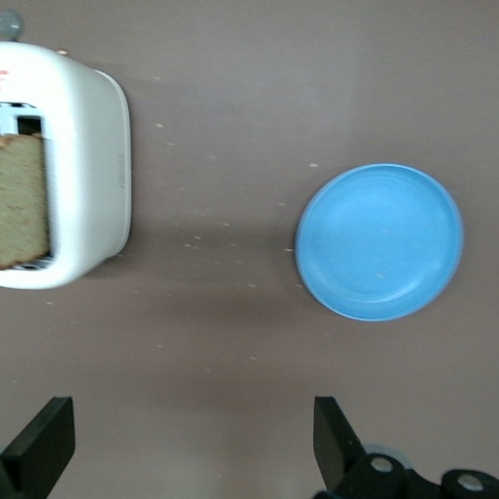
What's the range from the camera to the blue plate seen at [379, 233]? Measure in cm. 51.2 centimeters
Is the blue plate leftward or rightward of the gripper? right
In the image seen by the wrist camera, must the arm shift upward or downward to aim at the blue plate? up
